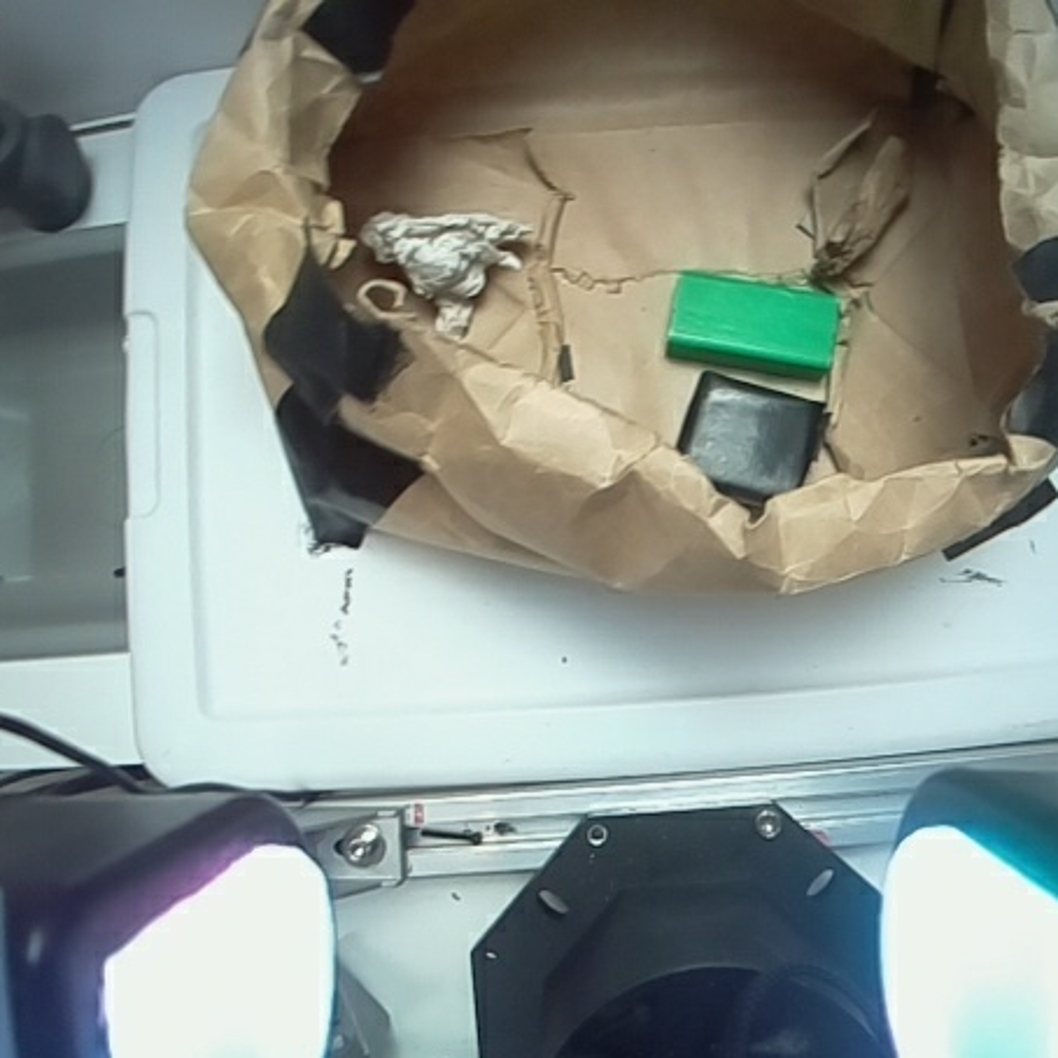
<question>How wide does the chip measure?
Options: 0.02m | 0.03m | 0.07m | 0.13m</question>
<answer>0.03m</answer>
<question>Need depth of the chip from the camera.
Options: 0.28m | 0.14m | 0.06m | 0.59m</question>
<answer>0.28m</answer>
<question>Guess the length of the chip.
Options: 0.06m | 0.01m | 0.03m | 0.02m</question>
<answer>0.06m</answer>
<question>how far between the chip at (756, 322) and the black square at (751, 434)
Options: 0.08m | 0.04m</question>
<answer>0.04m</answer>
